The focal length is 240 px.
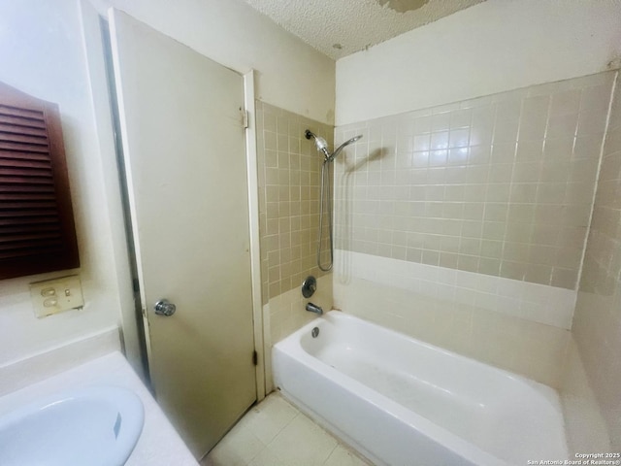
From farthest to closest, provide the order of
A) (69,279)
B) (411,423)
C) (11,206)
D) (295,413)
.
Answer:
(295,413), (411,423), (69,279), (11,206)

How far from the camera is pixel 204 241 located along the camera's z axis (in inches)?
43.0

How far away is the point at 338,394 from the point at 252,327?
0.58 meters

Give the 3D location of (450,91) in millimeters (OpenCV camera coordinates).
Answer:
(766, -771, 1296)

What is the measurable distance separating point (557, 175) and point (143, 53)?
1.79 m

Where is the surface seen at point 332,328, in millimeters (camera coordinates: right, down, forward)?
(169, 740, 1836)

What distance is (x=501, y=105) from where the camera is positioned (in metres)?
1.18

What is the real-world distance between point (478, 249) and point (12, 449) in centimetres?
188

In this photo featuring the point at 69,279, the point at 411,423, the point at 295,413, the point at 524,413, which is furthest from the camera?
the point at 295,413

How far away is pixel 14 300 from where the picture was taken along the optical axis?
2.34 feet

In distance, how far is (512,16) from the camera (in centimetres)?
110

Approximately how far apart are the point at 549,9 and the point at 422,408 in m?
2.05

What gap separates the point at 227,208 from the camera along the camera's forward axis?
117 cm

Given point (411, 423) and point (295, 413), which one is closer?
point (411, 423)

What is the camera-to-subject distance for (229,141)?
1.15 metres

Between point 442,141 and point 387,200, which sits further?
point 387,200

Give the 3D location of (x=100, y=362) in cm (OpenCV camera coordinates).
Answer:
(-75, 46, 85)

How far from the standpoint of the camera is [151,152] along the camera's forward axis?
0.89 meters

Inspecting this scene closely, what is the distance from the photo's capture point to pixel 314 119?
5.19ft

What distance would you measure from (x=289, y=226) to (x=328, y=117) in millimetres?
840

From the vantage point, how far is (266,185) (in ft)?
4.36

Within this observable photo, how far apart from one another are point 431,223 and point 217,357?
1.42m

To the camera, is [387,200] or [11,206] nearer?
[11,206]
